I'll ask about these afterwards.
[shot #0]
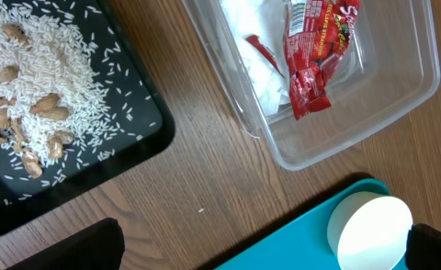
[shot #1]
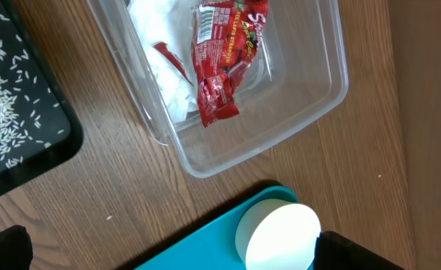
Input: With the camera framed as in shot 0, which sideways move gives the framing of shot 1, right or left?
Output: right
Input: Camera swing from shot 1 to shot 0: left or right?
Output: left
